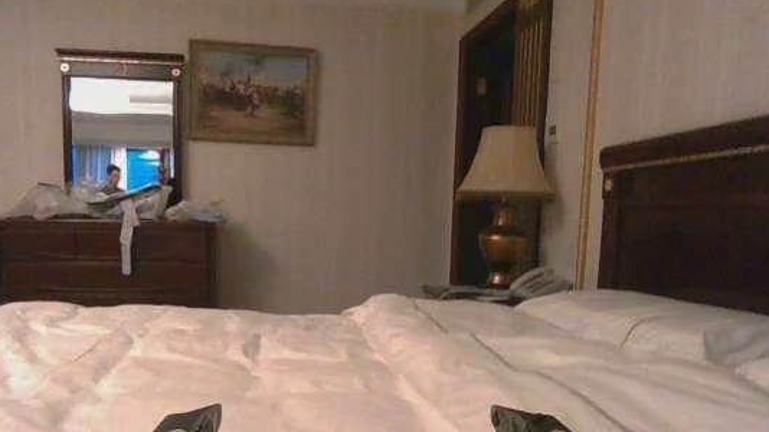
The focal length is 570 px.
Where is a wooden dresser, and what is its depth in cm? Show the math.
Position in the image: (54, 259)
Opposite edges: (1, 260), (215, 264)
Size in the image = sqrt((215 - 1)^2 + (264 - 260)^2) = 214 px
Actual size ≈ 116.6 cm
Distance from the camera = focal length * actual size / size in the image = 570 * 116.6 / 214 = 310.6 cm
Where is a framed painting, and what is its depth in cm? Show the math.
Position in the image: (252, 91)
Opposite edges: (191, 89), (316, 96)
Size in the image = sqrt((316 - 191)^2 + (96 - 89)^2) = 125 px
Actual size ≈ 80.4 cm
Distance from the camera = focal length * actual size / size in the image = 570 * 80.4 / 125 = 366.6 cm
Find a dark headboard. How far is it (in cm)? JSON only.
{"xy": [700, 209], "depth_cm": 167.9}
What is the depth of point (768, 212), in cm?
145.8
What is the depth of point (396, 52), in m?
3.75
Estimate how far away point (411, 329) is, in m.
1.30
